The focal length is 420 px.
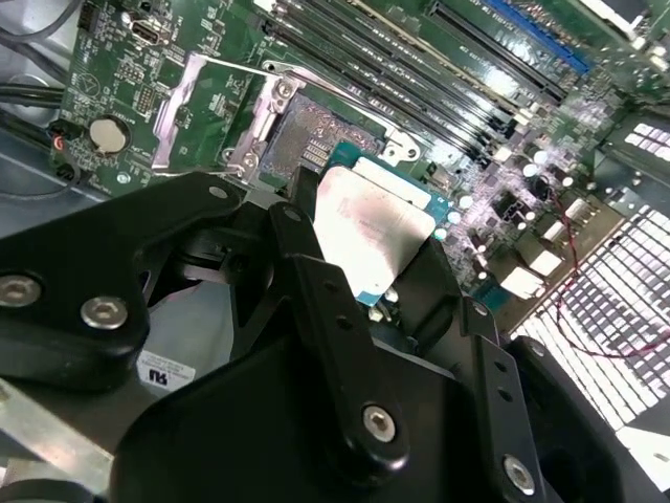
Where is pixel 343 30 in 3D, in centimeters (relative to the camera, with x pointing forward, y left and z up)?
(21.4, -0.5, 11.3)

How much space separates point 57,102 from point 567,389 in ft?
0.955

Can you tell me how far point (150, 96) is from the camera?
9.20 inches

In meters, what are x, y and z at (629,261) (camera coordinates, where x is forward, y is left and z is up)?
(0.218, -0.157, -0.007)

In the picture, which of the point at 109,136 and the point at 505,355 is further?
the point at 109,136

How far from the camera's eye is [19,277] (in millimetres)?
62

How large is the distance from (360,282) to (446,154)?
12.7 centimetres

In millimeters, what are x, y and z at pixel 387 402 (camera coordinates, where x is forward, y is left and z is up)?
(68, -9, -25)

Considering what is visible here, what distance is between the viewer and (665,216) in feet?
0.696

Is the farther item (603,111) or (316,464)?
(603,111)

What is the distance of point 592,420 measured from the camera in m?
0.094

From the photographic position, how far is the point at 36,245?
69 mm

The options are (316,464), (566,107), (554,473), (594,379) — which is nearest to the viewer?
(316,464)

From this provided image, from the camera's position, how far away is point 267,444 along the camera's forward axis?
0.203ft

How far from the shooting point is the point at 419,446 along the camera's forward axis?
0.071m

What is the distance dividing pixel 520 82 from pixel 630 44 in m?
0.071

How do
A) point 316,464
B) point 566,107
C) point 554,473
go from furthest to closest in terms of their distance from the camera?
1. point 566,107
2. point 554,473
3. point 316,464

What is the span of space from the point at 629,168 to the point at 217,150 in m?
0.240

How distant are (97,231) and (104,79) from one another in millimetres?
195

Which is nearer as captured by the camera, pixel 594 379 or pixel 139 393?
pixel 139 393

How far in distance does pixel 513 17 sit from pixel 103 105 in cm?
23.0

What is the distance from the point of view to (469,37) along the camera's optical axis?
8.52 inches

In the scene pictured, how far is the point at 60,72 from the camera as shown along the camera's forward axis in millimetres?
241
